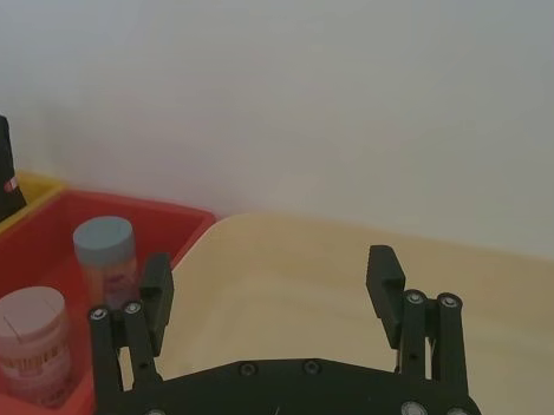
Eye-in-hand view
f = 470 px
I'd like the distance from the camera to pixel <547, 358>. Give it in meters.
0.39m or so.

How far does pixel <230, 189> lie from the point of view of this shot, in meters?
Close to 0.46m.

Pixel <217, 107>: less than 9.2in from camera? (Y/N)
N.

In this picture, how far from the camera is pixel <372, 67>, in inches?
I'd estimate 14in.

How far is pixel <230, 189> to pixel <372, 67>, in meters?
~0.18m

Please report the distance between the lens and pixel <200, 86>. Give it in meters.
Roughly 0.42m from the viewpoint.

